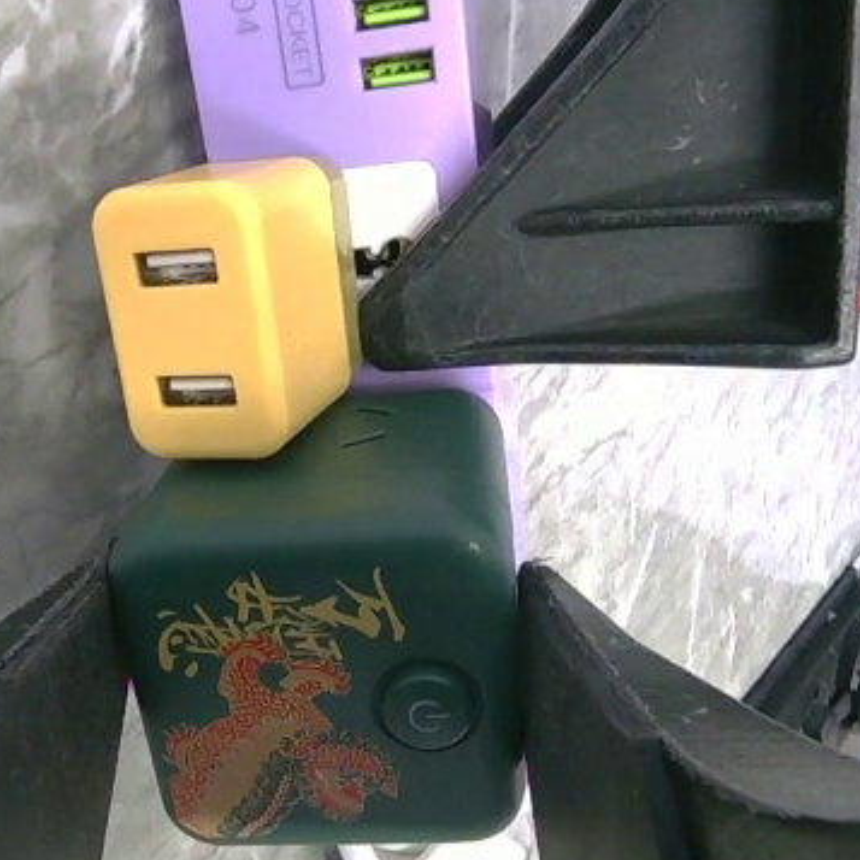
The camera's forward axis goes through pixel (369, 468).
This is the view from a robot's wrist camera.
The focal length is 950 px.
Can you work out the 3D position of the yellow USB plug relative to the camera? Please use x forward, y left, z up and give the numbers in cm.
(13.1, 2.0, 2.9)

